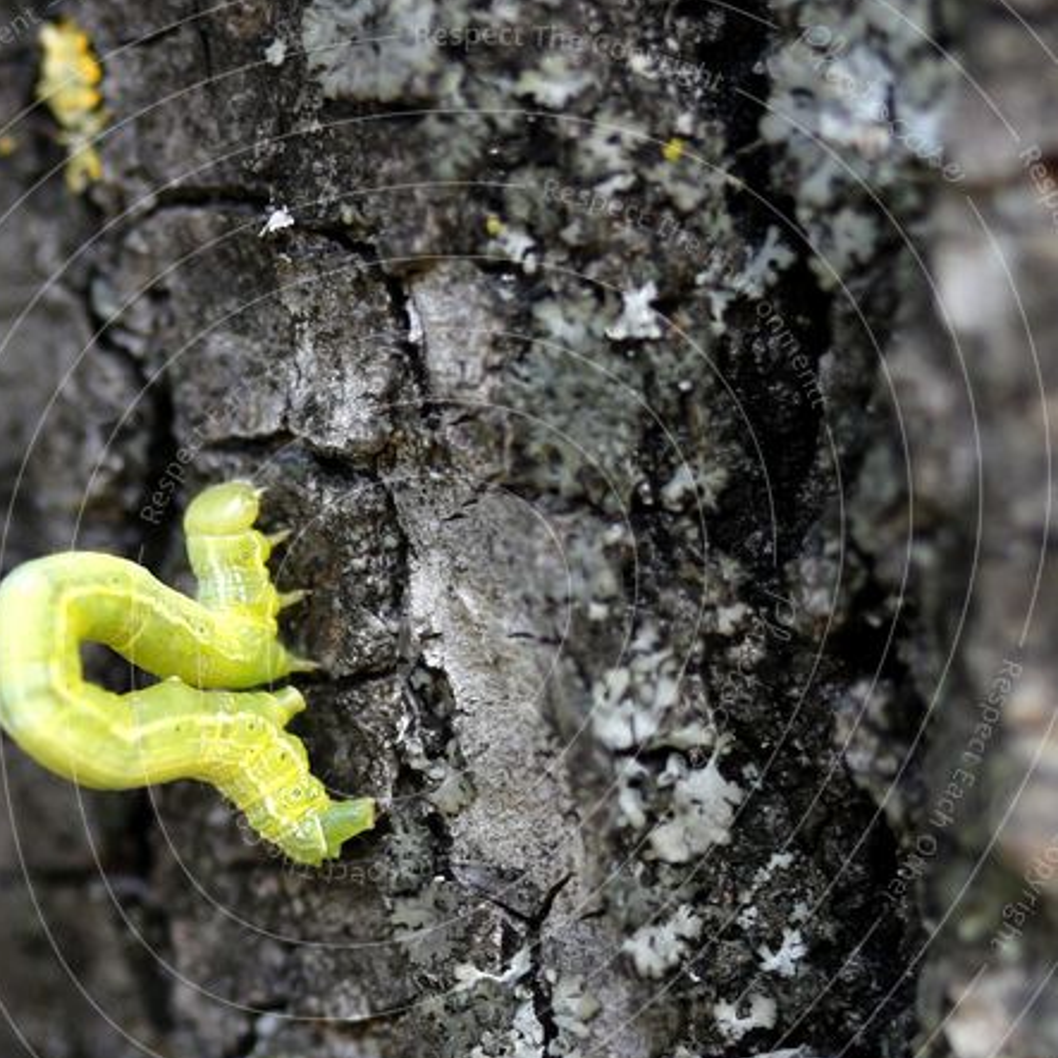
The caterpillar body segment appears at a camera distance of 7 centimetres.
